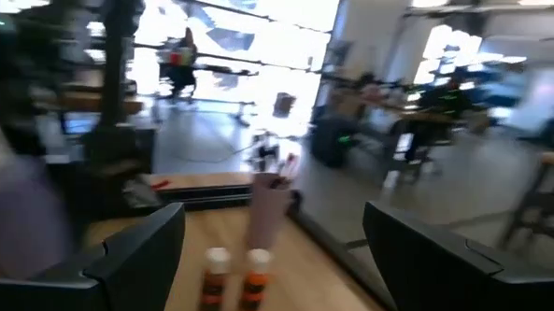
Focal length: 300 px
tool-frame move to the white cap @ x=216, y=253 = 5.8 centimeters left, 18.5 centimeters down, 22.6 centimeters forward
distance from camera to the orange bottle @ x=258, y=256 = 39.6 centimeters
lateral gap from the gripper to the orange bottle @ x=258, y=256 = 0.5 centimeters left
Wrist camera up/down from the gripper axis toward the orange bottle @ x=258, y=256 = down
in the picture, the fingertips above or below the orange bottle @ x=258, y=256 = above
